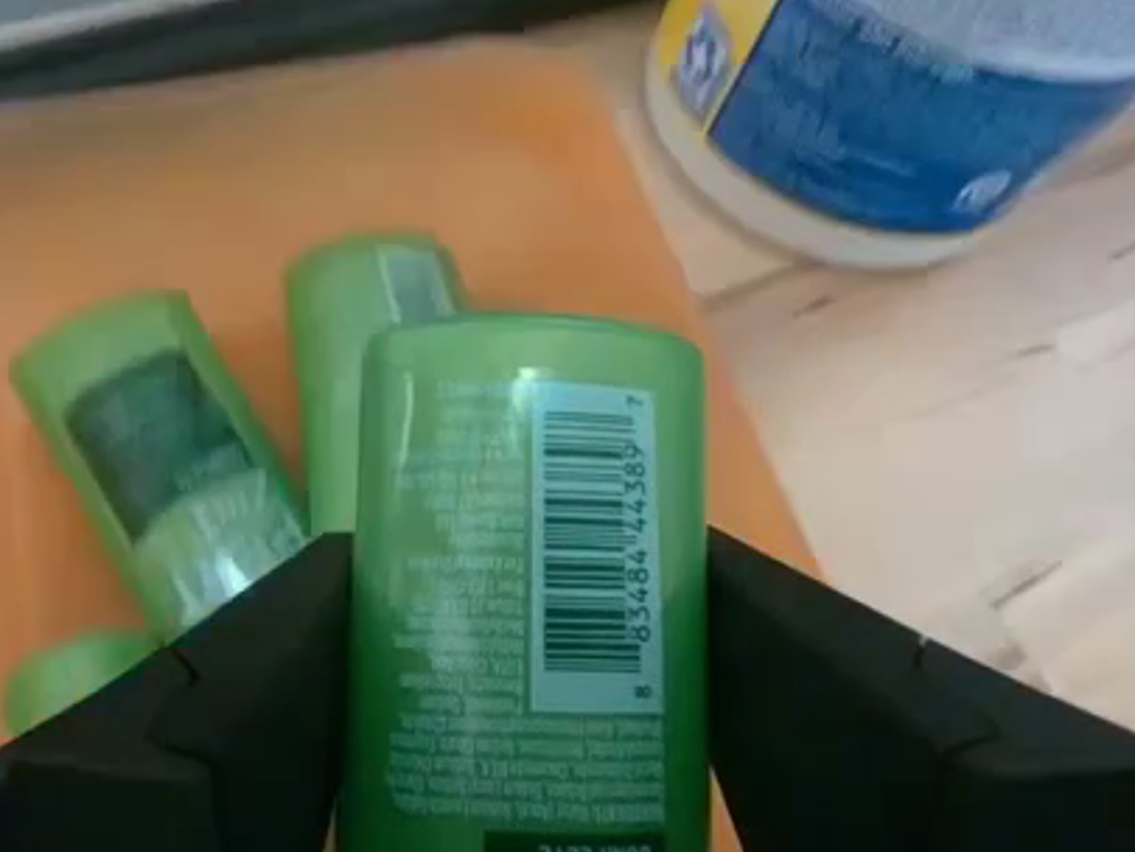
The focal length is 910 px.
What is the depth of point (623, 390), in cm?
8.8
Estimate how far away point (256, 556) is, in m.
0.153
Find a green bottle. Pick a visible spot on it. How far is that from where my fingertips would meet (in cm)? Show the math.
Where the fingertips would meet: pixel (524, 557), depth: about 11.0 cm
Green bottle: pixel (525, 780), depth: about 7.7 cm
Forward = object depth - fingertip depth = 7.7 - 11.0 = -3.3 cm
Right of the fingertips: about -0.3 cm
Down from the fingertips: about 1.3 cm
Straight-line distance = sqrt(forward^2 + right^2 + down^2) = sqrt((-3.3)^2 + (-0.3)^2 + 1.3^2) = 3.6 cm
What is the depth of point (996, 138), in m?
0.188
